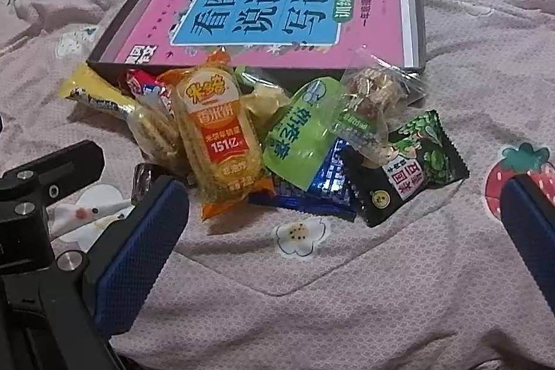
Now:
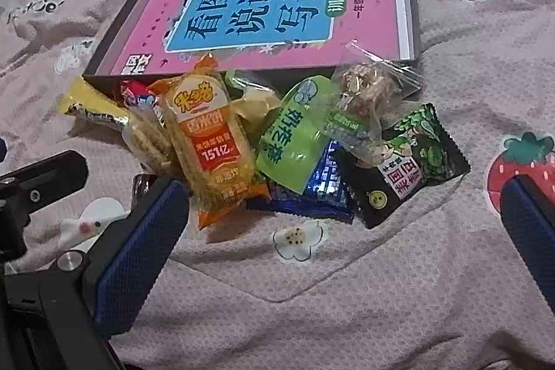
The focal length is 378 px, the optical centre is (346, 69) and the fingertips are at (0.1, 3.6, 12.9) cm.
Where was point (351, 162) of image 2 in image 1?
[357, 161]
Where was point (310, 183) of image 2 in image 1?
[315, 180]
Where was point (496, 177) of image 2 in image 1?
[494, 184]
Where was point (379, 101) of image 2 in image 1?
[387, 105]
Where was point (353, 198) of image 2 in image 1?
[356, 197]
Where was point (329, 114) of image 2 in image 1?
[338, 114]
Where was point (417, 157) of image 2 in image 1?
[420, 160]
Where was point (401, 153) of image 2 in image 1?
[405, 156]
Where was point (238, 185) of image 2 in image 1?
[245, 178]
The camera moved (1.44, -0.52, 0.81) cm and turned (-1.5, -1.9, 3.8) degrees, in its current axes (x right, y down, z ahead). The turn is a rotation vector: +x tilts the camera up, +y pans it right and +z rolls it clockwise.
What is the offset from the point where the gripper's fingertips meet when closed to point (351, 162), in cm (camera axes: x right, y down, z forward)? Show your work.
In image 1: (357, 161)
Lens distortion: small
Without the rotation = (357, 161) rotated by (1.5, 1.9, -3.8) degrees = (375, 149)
Parallax in x = 375 - 351 = 24 px
Pixels from centre = 375 - 346 = 29 px
Depth = (focal length * move right - pixels from centre * move ahead) / parallax = (378 * 1.44 - 29 * 0.81) / 24 = (544.32 - 23.49) / 24 = 520.83 / 24 = 21.7 cm
Right of the camera = (x - centre x) * depth / focal length = (351 - 346) * 21.7 / 378 = 0.3 cm
Down from the camera = (y - centre y) * depth / focal length = (162 - 69) * 21.7 / 378 = 5.3 cm
From the fingertips = (right, down, depth) - fingertips = (0.3, 5.3, 21.7) - (0.1, 3.6, 12.9) = (0.2, 1.7, 8.8) cm
Would the fingertips close on that exact spot? no
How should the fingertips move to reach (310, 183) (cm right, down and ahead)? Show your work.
In image 1: (315, 180)
Lens distortion: small
Without the rotation = (315, 180) rotated by (1.5, 1.9, -3.8) degrees = (335, 171)
Parallax in x = 335 - 310 = 25 px
Pixels from centre = 335 - 346 = -11 px
Depth = (focal length * move right - pixels from centre * move ahead) / parallax = (378 * 1.44 - (-11) * 0.81) / 25 = (544.32 - (-8.91)) / 25 = 553.23 / 25 = 22.1 cm
Right of the camera ≈ -2.2 cm
Down from the camera ≈ 6.9 cm
From the fingertips = (right, down, depth) - fingertips = (-2.2, 6.9, 22.1) - (0.1, 3.6, 12.9) = (-2.3, 3.3, 9.2) cm
Would the fingertips close on that exact spot? no
